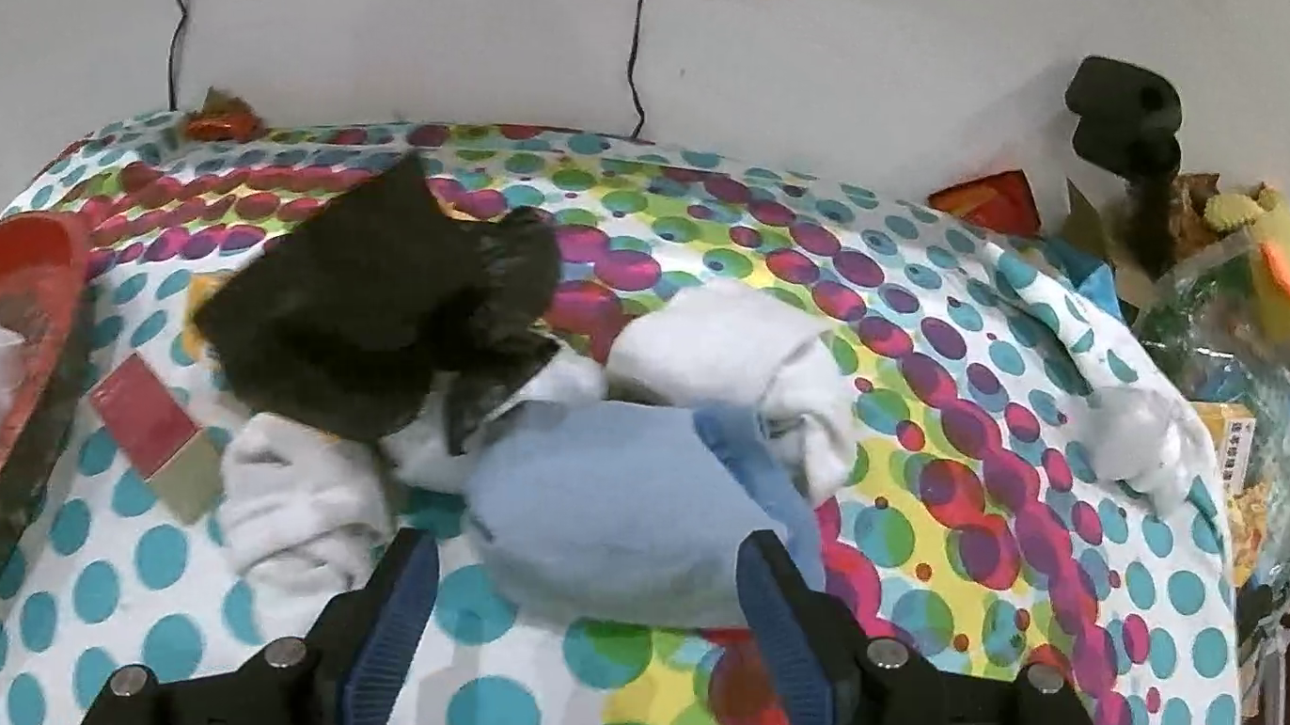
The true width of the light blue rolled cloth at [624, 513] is 5.7cm.
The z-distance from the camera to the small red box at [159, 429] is 15.1cm.
